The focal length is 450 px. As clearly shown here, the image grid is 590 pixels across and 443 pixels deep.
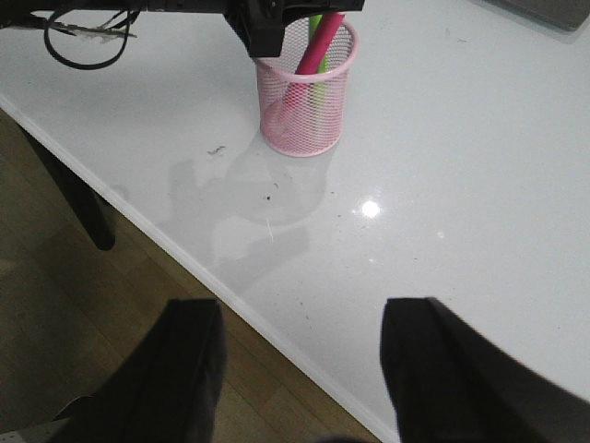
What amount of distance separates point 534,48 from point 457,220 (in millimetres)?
258

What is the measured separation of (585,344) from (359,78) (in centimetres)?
31.8

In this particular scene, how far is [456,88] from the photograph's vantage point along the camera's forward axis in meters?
0.481

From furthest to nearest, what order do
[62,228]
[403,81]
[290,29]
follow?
[62,228]
[403,81]
[290,29]

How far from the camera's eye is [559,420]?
0.069 meters

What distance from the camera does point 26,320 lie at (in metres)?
1.168

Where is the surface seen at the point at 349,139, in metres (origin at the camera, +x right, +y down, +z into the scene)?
(0.057, -0.069, 0.443)

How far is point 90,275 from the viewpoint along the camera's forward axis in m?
1.234

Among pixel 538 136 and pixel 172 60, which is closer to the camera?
pixel 538 136

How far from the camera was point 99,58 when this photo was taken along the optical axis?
1.667ft

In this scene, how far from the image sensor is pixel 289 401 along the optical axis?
1032 mm

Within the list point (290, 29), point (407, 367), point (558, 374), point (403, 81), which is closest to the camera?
point (407, 367)

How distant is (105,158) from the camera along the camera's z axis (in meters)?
0.433

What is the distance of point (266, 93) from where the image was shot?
377 millimetres

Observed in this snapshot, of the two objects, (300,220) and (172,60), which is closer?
(300,220)

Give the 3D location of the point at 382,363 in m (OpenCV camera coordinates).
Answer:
(0.022, 0.038, 0.114)

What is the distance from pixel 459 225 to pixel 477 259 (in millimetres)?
34

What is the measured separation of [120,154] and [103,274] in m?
0.899

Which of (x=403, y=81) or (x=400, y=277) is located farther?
(x=403, y=81)

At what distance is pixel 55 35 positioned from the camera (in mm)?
529

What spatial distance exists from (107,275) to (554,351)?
113.6 cm

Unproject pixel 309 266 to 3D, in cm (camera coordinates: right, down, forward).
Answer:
(1.4, 4.5, 37.1)

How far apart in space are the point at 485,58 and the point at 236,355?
33.44 inches
